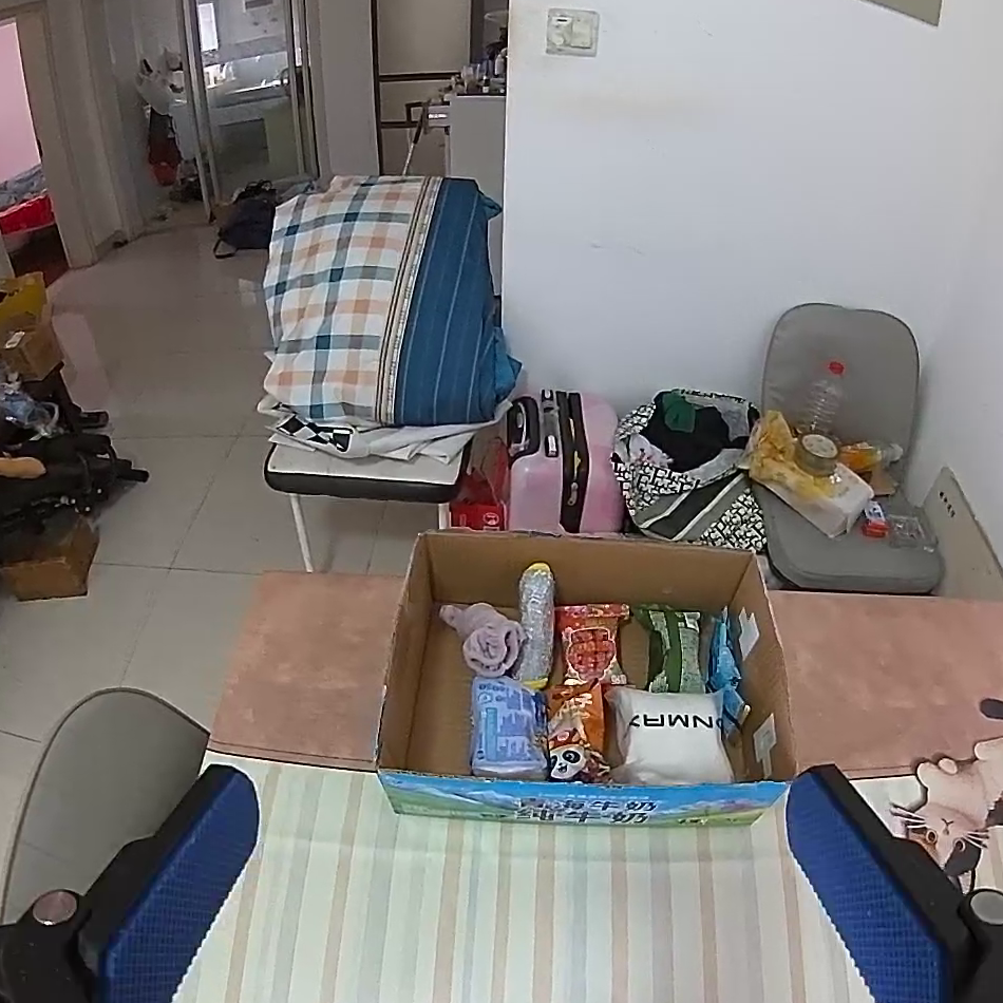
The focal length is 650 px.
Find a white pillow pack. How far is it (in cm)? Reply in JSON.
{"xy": [670, 734], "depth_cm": 53.4}
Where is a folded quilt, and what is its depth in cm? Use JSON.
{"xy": [378, 306], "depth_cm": 117.5}
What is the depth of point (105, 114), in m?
2.790
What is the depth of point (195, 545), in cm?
171.3
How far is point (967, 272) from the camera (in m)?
1.010
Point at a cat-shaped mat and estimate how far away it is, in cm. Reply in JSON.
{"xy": [980, 797], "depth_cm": 54.7}
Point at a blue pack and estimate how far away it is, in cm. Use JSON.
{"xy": [505, 729], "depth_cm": 55.6}
